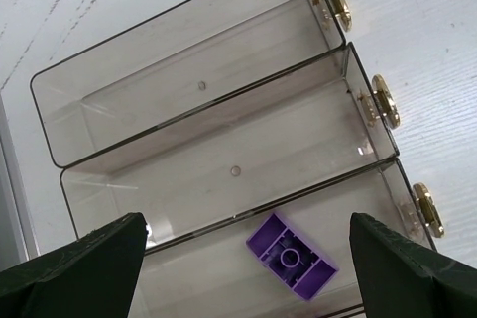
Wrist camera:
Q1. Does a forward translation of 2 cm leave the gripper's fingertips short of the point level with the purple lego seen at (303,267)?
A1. Yes.

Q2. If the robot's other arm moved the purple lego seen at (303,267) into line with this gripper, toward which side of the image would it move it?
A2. left

